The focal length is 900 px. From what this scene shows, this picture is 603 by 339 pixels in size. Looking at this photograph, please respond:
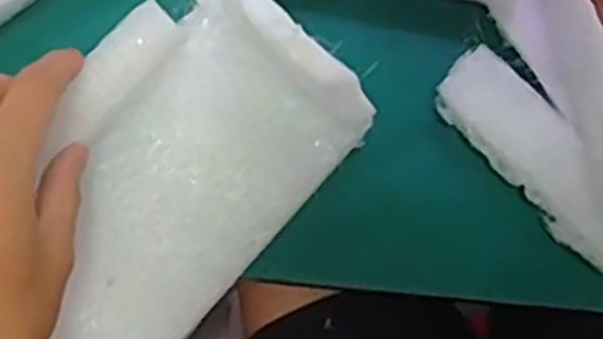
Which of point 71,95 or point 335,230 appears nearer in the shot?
point 71,95

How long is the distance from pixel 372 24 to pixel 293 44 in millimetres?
71

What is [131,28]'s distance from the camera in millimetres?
376

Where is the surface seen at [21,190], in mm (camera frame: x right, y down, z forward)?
(-97, 7, 307)

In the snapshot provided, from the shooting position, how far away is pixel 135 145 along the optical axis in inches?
16.27

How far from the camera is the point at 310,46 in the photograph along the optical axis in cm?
39.1

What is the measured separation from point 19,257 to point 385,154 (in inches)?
8.09

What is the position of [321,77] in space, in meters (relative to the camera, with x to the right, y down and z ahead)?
(0.008, -0.040, 0.391)

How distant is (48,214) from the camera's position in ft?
1.099

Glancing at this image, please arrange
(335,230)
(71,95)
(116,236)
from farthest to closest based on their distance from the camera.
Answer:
(335,230)
(116,236)
(71,95)

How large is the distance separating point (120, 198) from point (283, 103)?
8.7 centimetres

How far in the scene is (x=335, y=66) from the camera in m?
0.391

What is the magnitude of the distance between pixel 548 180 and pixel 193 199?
0.164 meters

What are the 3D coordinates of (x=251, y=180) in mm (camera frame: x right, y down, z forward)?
(-23, 5, 411)

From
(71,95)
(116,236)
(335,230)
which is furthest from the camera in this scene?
(335,230)

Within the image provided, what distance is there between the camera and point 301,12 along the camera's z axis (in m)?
0.446

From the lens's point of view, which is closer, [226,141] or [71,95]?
[71,95]

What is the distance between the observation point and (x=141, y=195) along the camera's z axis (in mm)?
411

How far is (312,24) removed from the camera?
0.446 metres

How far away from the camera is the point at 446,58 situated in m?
0.446

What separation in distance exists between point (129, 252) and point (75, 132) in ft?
0.211

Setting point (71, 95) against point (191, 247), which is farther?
point (191, 247)

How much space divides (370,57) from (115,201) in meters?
0.143
